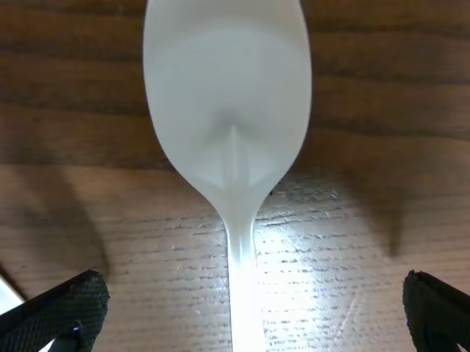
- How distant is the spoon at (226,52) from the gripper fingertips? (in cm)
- About 6.6 centimeters.
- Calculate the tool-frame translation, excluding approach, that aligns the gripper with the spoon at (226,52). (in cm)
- 0.5 centimeters to the left; 6.6 centimeters up.
